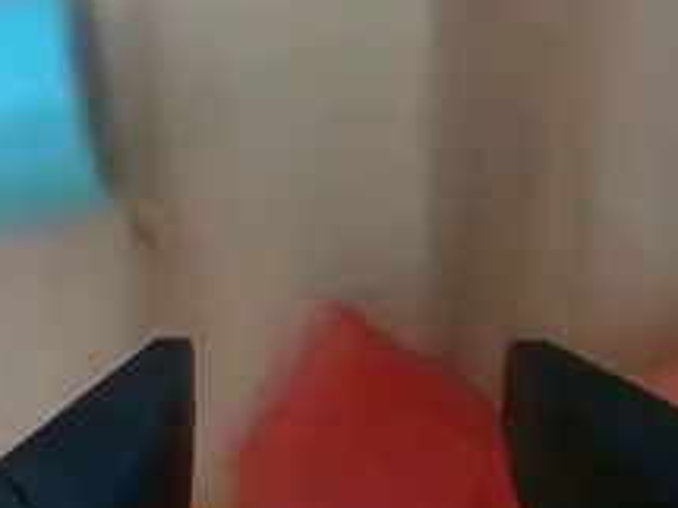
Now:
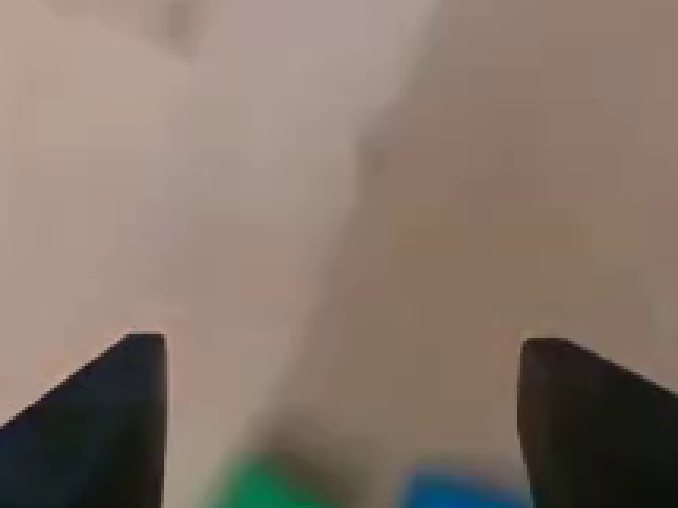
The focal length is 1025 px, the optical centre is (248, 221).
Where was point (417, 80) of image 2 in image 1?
out of view
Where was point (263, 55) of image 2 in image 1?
out of view
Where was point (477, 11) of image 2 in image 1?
out of view
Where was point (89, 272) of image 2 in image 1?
out of view
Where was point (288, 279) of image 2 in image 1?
out of view
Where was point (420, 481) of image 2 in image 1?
out of view
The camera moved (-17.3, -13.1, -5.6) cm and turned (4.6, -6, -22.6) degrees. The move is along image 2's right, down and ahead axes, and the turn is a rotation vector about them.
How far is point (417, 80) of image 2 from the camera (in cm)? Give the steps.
Same point in image 1: out of view, so can't triangulate
Depth ≈ 21.9 cm
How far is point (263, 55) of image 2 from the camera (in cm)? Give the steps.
Same point in image 1: out of view, so can't triangulate
Depth ≈ 22.3 cm
